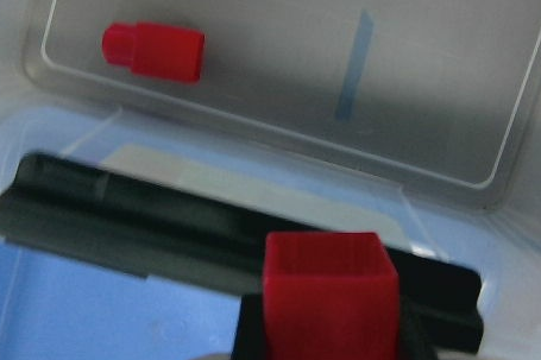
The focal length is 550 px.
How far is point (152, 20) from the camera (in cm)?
35.2
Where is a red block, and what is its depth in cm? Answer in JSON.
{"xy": [157, 51], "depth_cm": 32.0}
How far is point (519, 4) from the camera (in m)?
0.361
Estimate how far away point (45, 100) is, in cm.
35.3
